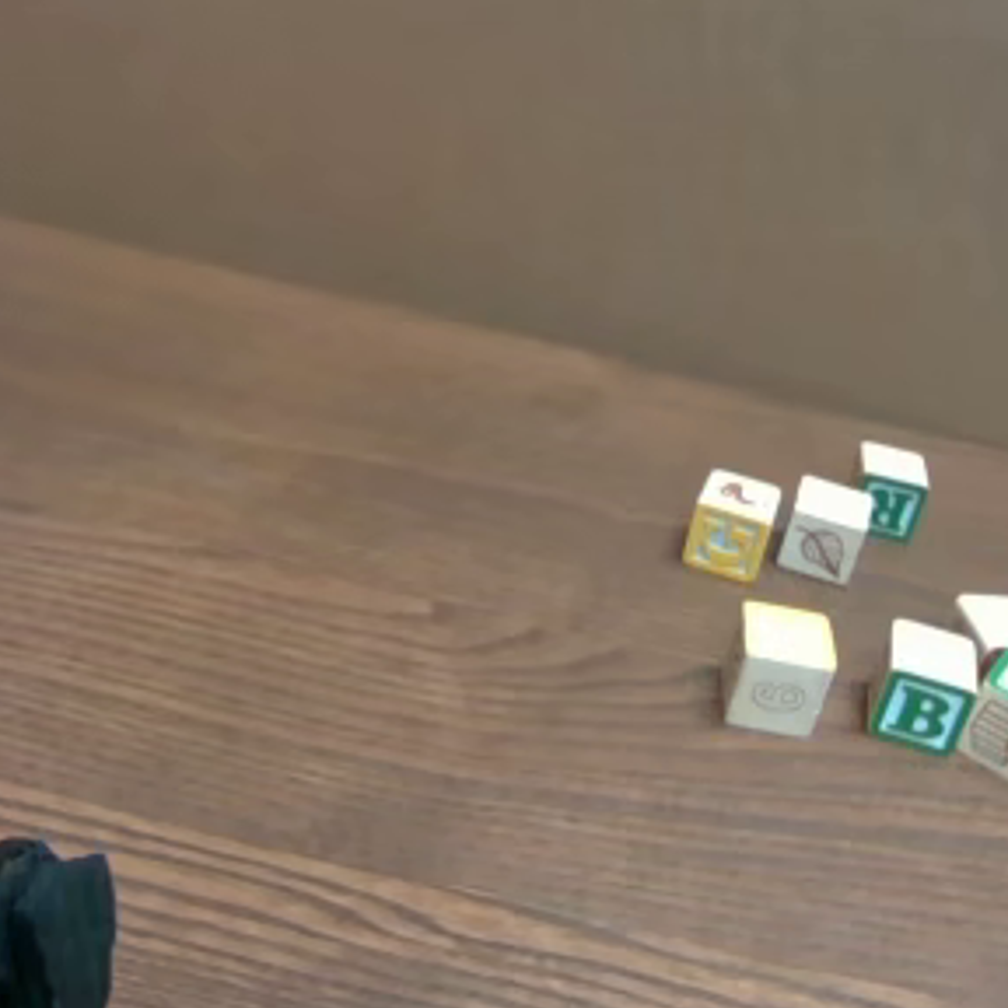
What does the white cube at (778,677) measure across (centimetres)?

My estimate is 3.2 cm.

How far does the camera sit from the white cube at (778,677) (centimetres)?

Maybe 37.0 cm.

